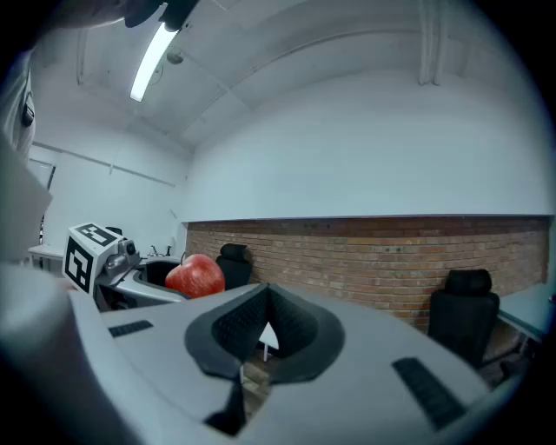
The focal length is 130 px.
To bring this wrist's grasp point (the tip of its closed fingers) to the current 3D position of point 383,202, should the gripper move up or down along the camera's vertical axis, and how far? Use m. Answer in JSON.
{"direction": "up", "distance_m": 0.178}

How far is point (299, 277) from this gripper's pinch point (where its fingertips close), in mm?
1027

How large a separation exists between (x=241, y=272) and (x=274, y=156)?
3.636 ft

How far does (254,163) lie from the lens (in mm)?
1255

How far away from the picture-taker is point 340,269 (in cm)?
88.8

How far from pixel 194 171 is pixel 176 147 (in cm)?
72.8

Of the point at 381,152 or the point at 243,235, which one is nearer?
the point at 381,152

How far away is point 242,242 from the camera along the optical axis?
1.38m

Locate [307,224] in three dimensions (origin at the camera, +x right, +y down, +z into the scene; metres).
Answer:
(0.244, 0.025, 1.074)

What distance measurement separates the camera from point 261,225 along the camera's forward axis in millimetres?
1295

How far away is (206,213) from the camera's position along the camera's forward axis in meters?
1.57

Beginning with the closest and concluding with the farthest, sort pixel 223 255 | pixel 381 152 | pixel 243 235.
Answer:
pixel 381 152, pixel 223 255, pixel 243 235

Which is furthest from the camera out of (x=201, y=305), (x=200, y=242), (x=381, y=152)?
(x=200, y=242)

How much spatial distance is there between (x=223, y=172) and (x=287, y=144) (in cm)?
87.4

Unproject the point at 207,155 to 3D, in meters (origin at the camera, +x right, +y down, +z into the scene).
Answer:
(-1.134, -1.071, 1.837)

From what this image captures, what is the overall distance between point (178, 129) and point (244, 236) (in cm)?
234.3

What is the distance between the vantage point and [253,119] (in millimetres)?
1415

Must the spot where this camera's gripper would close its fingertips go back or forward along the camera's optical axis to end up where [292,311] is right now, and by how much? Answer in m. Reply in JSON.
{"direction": "back", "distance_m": 0.029}

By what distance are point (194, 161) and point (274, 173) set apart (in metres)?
1.93

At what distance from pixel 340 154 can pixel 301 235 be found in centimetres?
70.8

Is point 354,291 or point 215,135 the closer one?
point 354,291

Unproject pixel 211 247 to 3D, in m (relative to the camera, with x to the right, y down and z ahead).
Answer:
(-0.890, 0.345, 1.645)

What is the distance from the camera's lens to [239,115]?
1621 mm

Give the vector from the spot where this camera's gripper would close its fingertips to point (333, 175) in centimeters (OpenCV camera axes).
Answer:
(40.7, -38.9, 77.3)

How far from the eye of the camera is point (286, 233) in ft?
3.79

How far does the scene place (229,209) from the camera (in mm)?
1345

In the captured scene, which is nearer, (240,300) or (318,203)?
(240,300)
